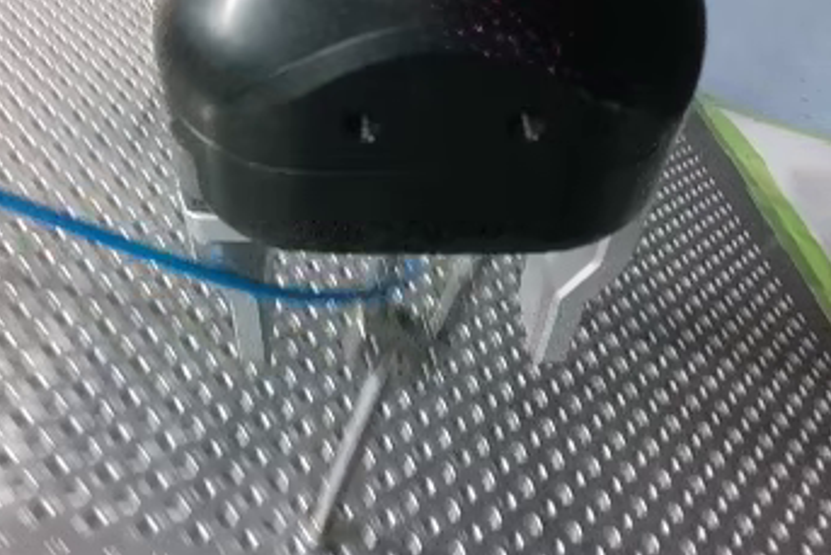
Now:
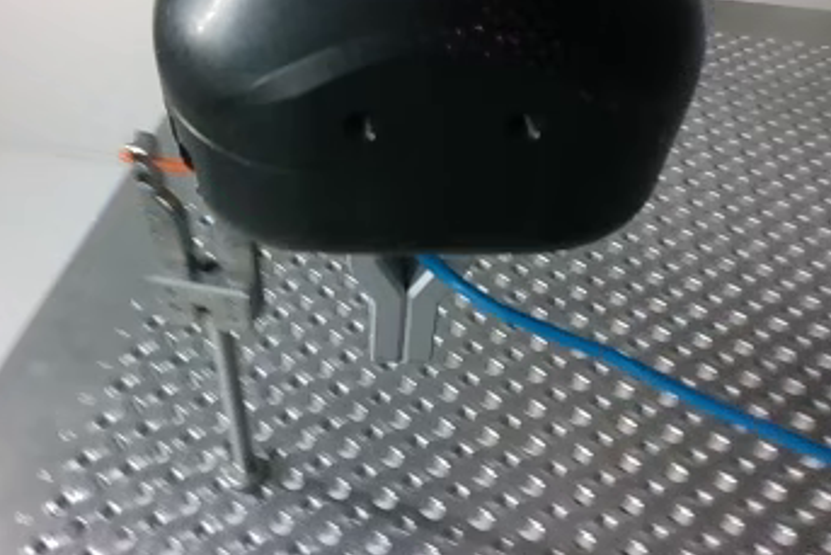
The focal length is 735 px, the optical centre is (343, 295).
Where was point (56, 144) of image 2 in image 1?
out of view
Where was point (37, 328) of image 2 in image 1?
out of view
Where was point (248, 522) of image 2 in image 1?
out of view
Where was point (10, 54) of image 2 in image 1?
out of view
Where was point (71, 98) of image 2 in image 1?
out of view
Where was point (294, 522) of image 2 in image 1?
out of view
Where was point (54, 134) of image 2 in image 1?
out of view
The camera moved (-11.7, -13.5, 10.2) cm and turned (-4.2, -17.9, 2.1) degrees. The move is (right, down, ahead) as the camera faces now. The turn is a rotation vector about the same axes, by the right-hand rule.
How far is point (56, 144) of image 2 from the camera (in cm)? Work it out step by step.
In image 1: out of view, so can't triangulate
Estimated depth ≈ 158.9 cm
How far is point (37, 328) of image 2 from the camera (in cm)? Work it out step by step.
In image 1: out of view, so can't triangulate
Estimated depth ≈ 37.4 cm
